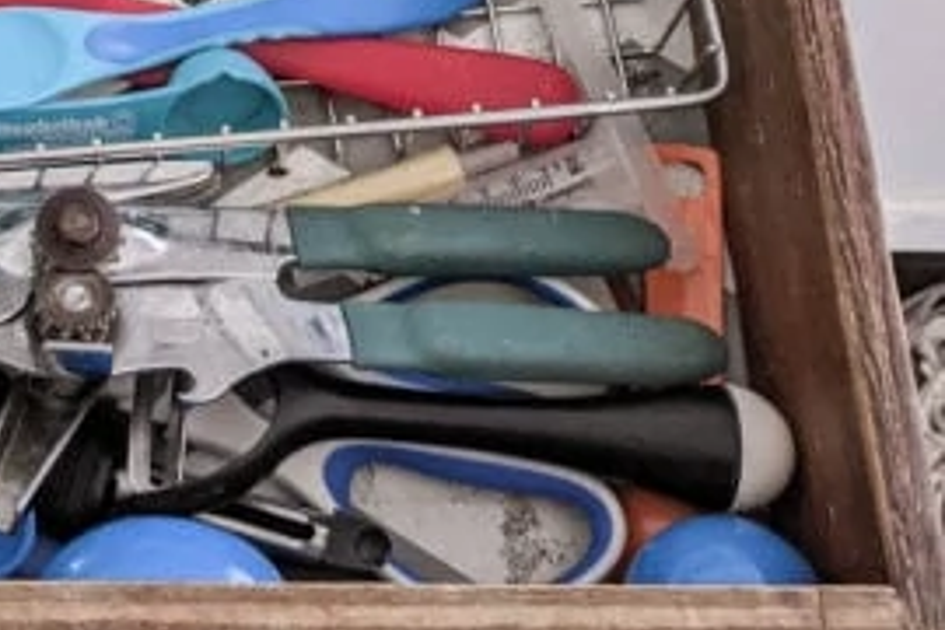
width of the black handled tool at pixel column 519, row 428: 1.6 inches
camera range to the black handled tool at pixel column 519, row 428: 30.0 inches
